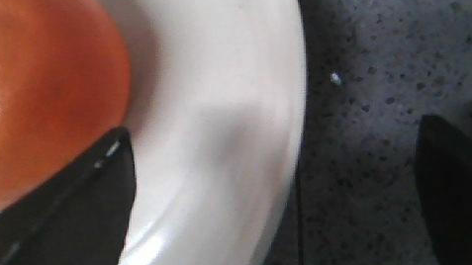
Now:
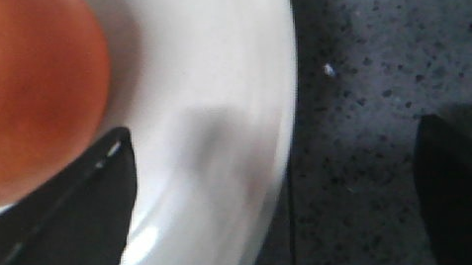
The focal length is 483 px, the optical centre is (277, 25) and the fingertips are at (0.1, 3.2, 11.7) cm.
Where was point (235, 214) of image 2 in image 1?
[246, 212]
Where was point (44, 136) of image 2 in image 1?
[70, 137]
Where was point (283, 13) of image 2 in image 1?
[293, 25]
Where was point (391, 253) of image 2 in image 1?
[393, 251]
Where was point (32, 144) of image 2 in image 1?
[59, 145]
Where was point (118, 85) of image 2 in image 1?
[137, 91]
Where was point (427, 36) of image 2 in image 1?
[428, 47]
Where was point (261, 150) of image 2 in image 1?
[272, 152]
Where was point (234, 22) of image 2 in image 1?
[246, 33]
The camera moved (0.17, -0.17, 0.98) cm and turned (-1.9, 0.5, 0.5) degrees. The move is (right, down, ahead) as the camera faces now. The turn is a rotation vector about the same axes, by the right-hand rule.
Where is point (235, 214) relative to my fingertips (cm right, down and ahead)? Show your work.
Match in image 1: (246, 212)
Lens distortion: small
Without the rotation = (246, 212) rotated by (1.9, -0.5, -0.5) degrees = (244, 194)
Shift in y = 194 - 214 = -20 px
Pixels from centre = 194 - 25 = 169 px
Depth = (focal length * move down - pixels from centre * move ahead) / shift = (483 * (-0.17) - 169 * 0.98) / (-20) = (-82.11 - 165.62) / (-20) = -247.73 / (-20) = 12.4 cm
Right of the camera = (x - centre x) * depth / focal length = (235 - 277) * 12.4 / 483 = -1.1 cm
Down from the camera = (y - centre y) * depth / focal length = (214 - 25) * 12.4 / 483 = 4.9 cm
Offset = (right, down, depth) - fingertips = (-1.1, 4.9, 12.4) - (0.1, 3.2, 11.7) = (-1.2, 1.7, 0.7) cm
Would the fingertips close on that exact spot? maybe
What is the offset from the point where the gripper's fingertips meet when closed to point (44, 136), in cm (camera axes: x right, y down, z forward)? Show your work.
Match in image 1: (70, 137)
Lens distortion: small
Without the rotation = (70, 137) rotated by (1.9, -0.5, -0.5) degrees = (67, 122)
Shift in x = 67 - 44 = 23 px
Pixels from centre = 67 - 277 = -210 px
Depth = (focal length * move right - pixels from centre * move ahead) / shift = (483 * 0.17 - (-210) * 0.98) / 23 = (82.11 - (-205.8)) / 23 = 287.91 / 23 = 12.5 cm
Right of the camera = (x - centre x) * depth / focal length = (44 - 277) * 12.5 / 483 = -6.0 cm
Down from the camera = (y - centre y) * depth / focal length = (136 - 25) * 12.5 / 483 = 2.9 cm
Offset = (right, down, depth) - fingertips = (-6.0, 2.9, 12.5) - (0.1, 3.2, 11.7) = (-6.1, -0.3, 0.8) cm
Would the fingertips close on that exact spot? no
